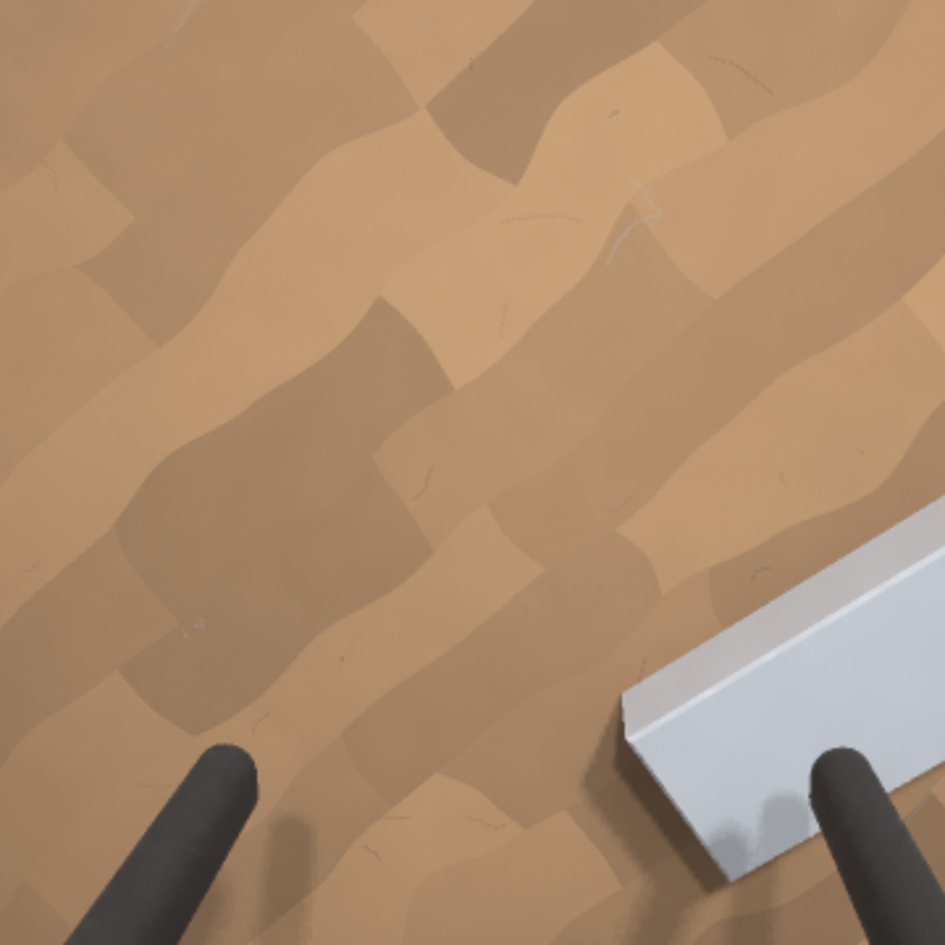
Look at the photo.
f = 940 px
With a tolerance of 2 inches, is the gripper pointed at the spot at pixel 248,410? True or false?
false
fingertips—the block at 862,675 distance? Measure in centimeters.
Roughly 7 centimeters.
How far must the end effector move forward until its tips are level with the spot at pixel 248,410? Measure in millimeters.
Close to 59 millimeters.
